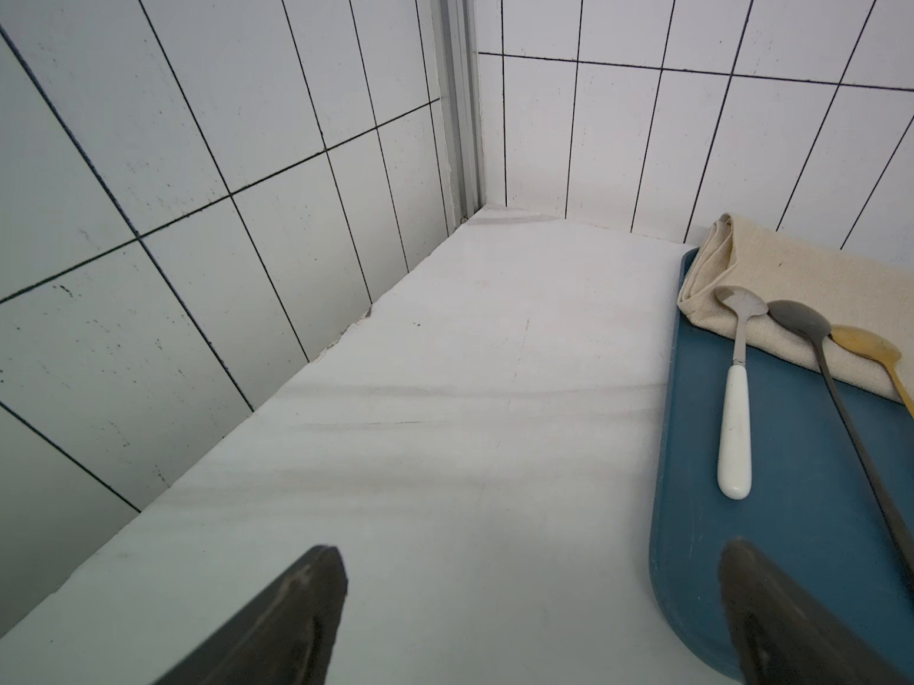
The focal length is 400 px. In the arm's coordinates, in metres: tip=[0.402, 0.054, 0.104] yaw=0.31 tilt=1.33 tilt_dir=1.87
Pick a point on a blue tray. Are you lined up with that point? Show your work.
Blue tray: pixel (792, 529)
Going straight down, the gripper lands at: (507, 658)
Offset right in the picture ≈ 0.139 m
Offset up in the picture ≈ 0.048 m
Picture right, in the arm's axes = (cos(yaw), sin(yaw)) = (cos(0.31), sin(0.31)) = (0.952, 0.305)
Picture up, in the arm's axes = (-sin(yaw), cos(yaw)) = (-0.305, 0.952)
Move = offset right × picture right + offset up × picture up = 0.139 × (0.952, 0.305) + 0.048 × (-0.305, 0.952) = (0.118, 0.088) m
New position = tip + move = (0.402, 0.054) + (0.118, 0.088) = (0.520, 0.142) m
Distance to move = √(0.118² + 0.088²) = 0.147 m
Lined up (within 0.02 m)? 0.147 ≥ 0.02, so no
